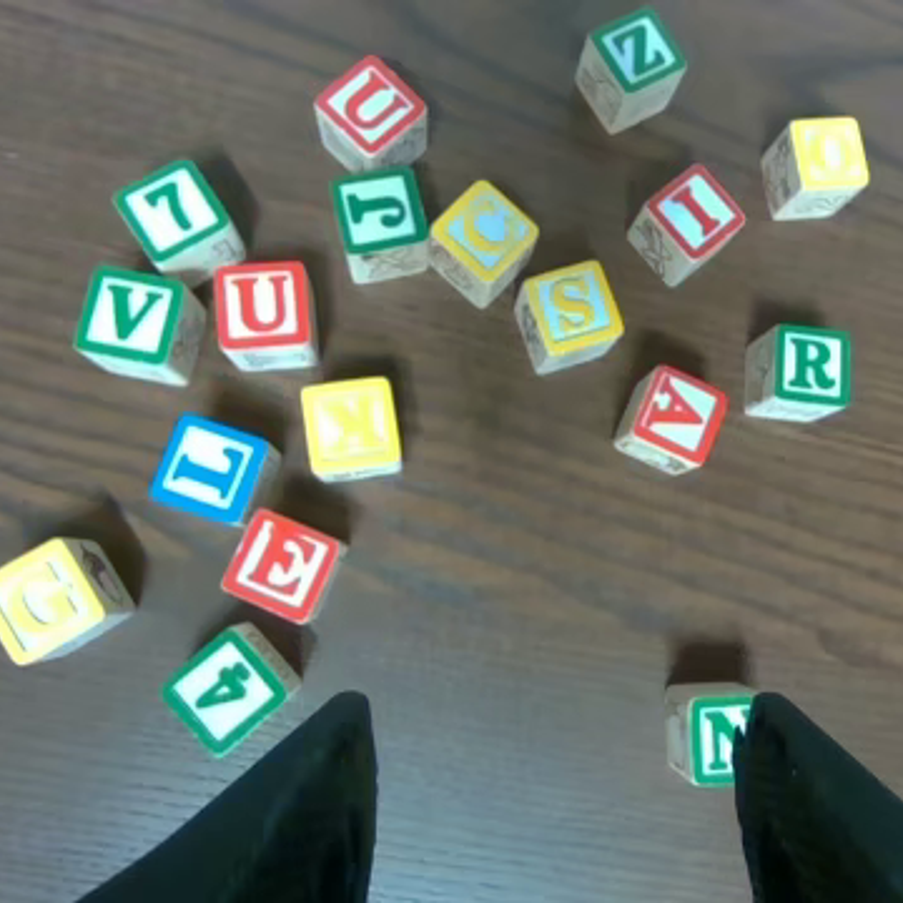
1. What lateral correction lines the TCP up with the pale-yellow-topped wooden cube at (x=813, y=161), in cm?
right: 10.3 centimeters
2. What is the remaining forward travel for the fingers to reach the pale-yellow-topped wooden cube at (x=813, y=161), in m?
0.265 meters
